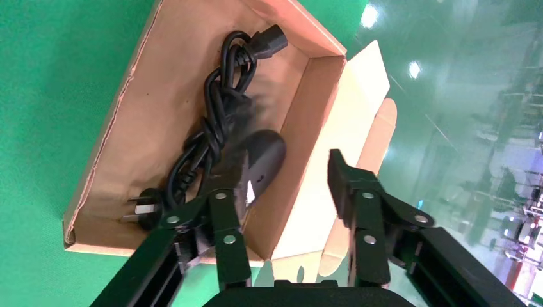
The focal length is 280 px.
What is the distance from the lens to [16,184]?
0.188 m

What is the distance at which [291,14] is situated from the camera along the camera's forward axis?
0.806 feet

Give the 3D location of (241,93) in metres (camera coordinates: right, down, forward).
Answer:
(-0.030, -0.059, 0.264)

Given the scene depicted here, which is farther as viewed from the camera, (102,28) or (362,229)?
(102,28)

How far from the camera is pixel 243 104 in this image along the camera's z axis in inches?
11.13

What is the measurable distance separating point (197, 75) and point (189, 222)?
176mm

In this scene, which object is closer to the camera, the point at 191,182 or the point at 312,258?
the point at 191,182

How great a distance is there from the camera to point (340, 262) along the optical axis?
0.455 metres

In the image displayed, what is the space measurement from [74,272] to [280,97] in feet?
0.810

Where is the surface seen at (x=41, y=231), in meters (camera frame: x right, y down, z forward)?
(-0.170, 0.055, 0.203)

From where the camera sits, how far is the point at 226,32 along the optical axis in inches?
10.09

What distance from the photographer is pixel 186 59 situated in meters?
0.239

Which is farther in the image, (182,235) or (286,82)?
(286,82)

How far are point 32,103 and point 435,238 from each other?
24.2 centimetres

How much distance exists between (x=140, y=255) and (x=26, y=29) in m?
0.182

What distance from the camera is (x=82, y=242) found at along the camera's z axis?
0.174 meters

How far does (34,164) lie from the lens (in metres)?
0.192
